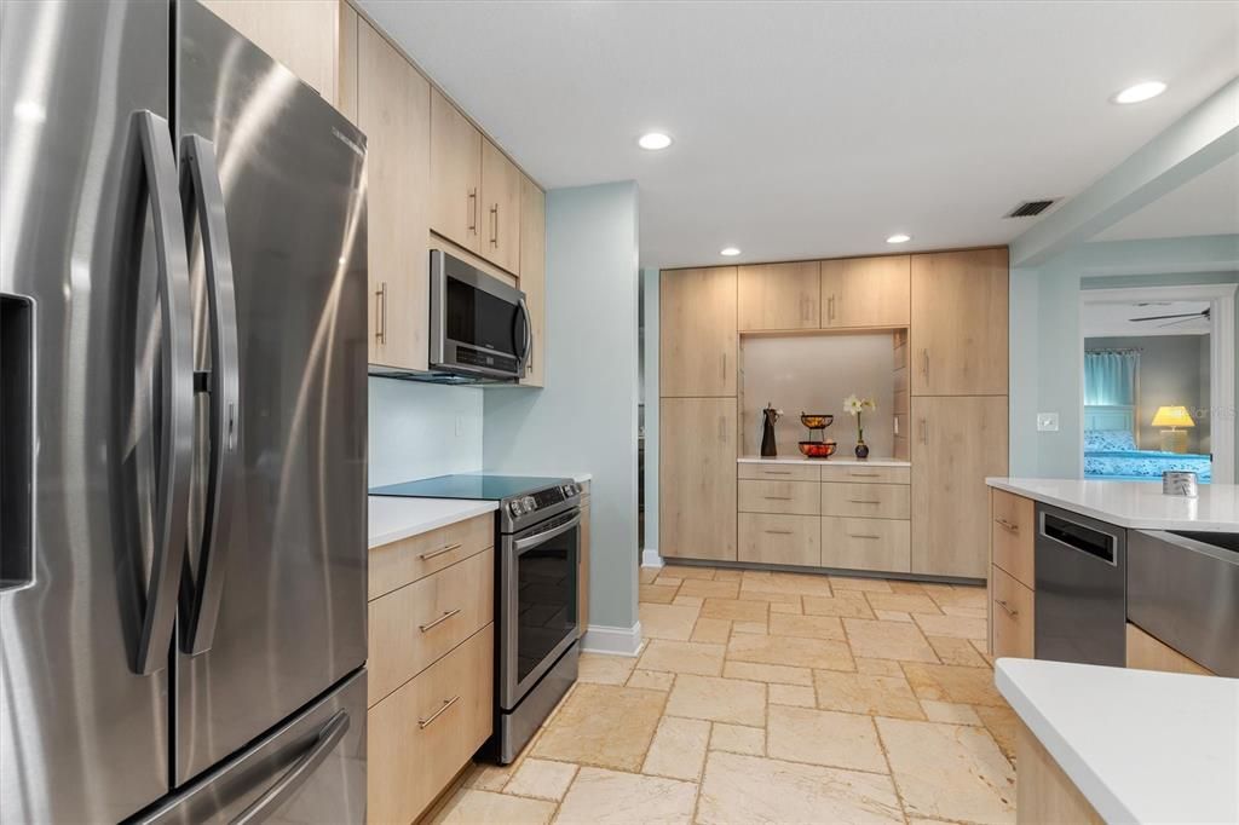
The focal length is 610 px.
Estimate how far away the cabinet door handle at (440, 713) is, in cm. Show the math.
Edge pixels: (419, 728), (459, 696)
Real size ≈ 14.8 cm
Size in the image = √((459 − 419)² + (728 − 696)²) = 51 px
Distance from the camera = focal length × real size ÷ size in the image = 610 × 14.8 ÷ 51 = 177.0 cm
